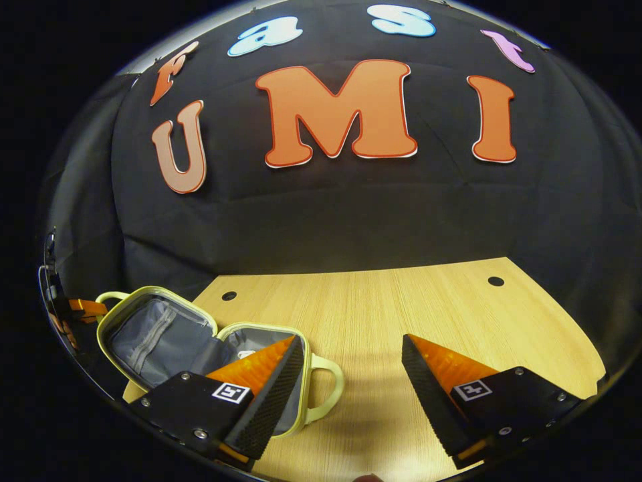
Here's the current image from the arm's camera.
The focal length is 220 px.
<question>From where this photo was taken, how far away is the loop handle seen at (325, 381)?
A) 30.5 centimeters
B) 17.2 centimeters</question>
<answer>A) 30.5 centimeters</answer>
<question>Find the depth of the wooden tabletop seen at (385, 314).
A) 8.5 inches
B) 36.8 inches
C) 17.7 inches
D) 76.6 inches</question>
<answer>C) 17.7 inches</answer>
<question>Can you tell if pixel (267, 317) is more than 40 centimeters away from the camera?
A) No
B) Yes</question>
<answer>B) Yes</answer>
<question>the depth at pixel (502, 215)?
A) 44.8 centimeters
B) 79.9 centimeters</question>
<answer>A) 44.8 centimeters</answer>
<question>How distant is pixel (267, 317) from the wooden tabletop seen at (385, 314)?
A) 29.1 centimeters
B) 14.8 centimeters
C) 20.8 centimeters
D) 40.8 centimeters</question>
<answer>A) 29.1 centimeters</answer>
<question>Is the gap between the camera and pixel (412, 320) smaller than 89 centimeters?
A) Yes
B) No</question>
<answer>A) Yes</answer>
